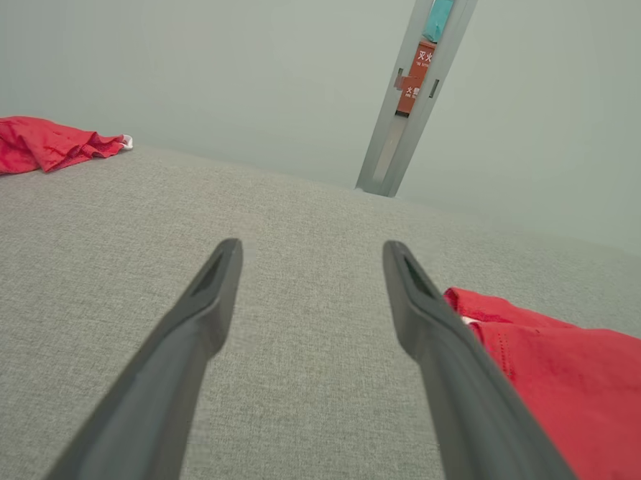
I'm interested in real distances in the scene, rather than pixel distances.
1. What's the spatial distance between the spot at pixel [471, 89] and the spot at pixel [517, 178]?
That's roughly 24.4 centimeters.
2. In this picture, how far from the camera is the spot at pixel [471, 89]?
Close to 68.3 centimeters.
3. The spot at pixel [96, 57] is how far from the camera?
Roughly 61.2 centimeters from the viewpoint.
